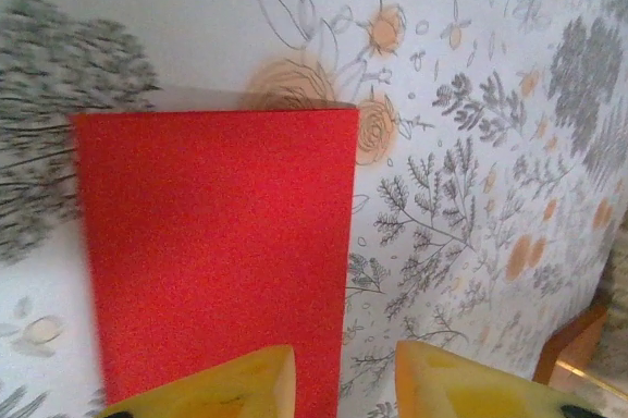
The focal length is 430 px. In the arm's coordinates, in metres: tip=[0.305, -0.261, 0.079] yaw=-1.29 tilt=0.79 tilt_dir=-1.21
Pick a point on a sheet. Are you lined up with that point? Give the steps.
Sheet: at (214, 273)
Where the gripper would land, going straight down: (210, 270)
Error right in the image ≈ 0.002 m
Error up in the image ≈ -0.002 m
Image right, in the arm's axes = (cos(yaw), sin(yaw)) = (cos(-1.29), sin(-1.29)) = (0.277, -0.961)
Image up, in the arm's axes = (-sin(yaw), cos(yaw)) = (0.961, 0.277)
Move = error right · image right + error up · image up = 0.002 · (0.277, -0.961) + (-0.002) · (0.961, 0.277) = (-0.001, -0.002) m
New position = tip + move = (0.305, -0.261) + (-0.001, -0.002) = (0.304, -0.263) m
Distance to move = √((-0.001)² + (-0.002)²) = 0.002 m
Lined up (within 0.02 m)? 0.002 < 0.02, so yes
